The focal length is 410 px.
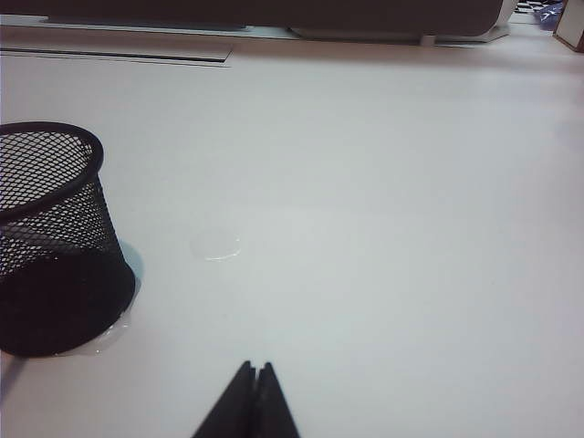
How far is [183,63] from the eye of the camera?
61.2 cm

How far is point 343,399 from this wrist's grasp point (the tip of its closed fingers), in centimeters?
13.6

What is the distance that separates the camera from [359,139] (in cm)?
44.4

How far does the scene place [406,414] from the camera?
210 mm

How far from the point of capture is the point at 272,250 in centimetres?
30.2

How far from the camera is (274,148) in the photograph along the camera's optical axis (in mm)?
422

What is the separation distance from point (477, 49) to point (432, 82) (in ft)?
0.656

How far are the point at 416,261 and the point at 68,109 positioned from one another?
423 mm

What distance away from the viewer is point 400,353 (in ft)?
0.779

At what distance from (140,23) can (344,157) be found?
54.4cm

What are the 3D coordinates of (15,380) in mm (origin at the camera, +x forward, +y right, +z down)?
(218, -149, 86)

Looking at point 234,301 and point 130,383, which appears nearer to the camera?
point 130,383

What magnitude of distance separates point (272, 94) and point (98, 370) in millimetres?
398

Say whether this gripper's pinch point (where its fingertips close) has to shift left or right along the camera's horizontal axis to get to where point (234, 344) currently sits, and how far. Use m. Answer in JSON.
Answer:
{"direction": "left", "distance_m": 0.027}

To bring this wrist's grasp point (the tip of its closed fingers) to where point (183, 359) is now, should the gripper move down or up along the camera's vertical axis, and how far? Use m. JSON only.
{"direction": "down", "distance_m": 0.042}

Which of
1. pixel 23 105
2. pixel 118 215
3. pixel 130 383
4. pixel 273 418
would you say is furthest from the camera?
pixel 23 105

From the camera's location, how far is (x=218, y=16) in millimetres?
712

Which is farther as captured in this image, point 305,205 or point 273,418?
point 305,205

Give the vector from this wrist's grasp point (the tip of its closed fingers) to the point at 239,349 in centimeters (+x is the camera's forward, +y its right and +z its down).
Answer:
(14.1, -2.4, 3.8)

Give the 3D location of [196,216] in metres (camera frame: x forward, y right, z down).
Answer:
(0.331, -0.080, -0.001)

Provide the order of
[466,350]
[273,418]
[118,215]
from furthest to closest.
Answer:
[118,215], [466,350], [273,418]

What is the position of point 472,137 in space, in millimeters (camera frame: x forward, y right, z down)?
(454, 191, -88)

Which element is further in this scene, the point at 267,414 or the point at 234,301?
the point at 234,301

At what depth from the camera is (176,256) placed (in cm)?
29.4

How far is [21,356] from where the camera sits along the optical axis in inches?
9.01

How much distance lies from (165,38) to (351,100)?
0.375 meters

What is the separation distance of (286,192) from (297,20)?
466 millimetres
